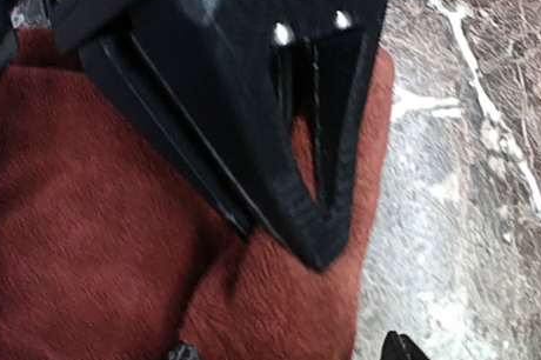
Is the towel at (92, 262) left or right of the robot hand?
Left

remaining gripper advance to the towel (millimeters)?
Around 33mm

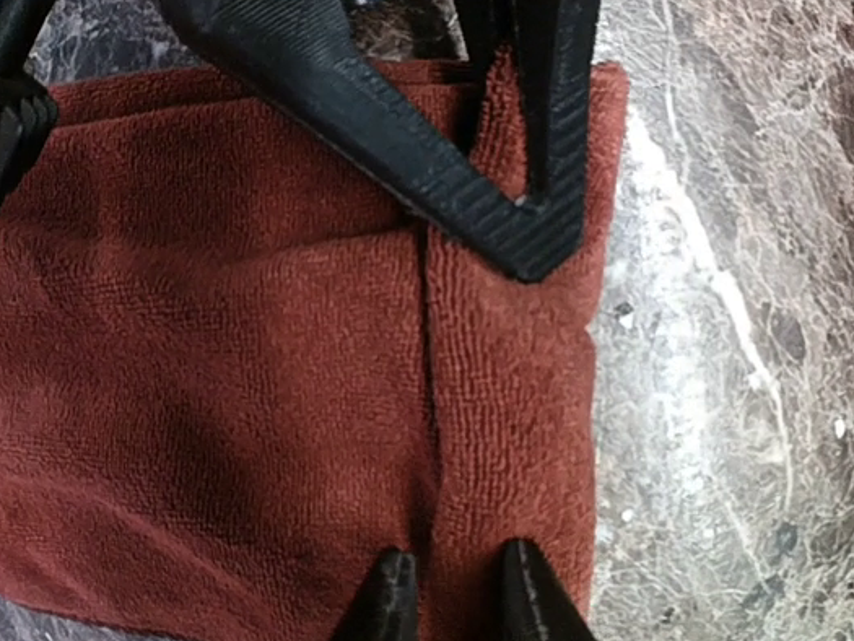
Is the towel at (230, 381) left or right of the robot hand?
Left

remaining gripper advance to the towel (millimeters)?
Around 26mm

